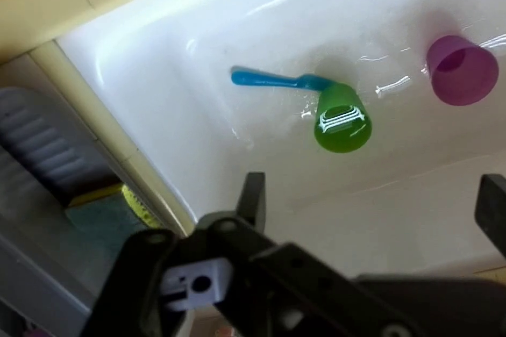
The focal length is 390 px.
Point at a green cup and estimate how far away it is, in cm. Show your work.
Location: (343, 121)
Opposite edges: (340, 153), (348, 86)
Size in the image = √((348 − 340)² + (153 − 86)²) = 67 px
Actual size ≈ 9.4 cm
Distance = focal length × actual size ÷ size in the image = 390 × 9.4 ÷ 67 = 54.7 cm
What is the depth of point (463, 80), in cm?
51.1
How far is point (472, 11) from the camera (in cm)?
50.8
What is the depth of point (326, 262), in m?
0.622
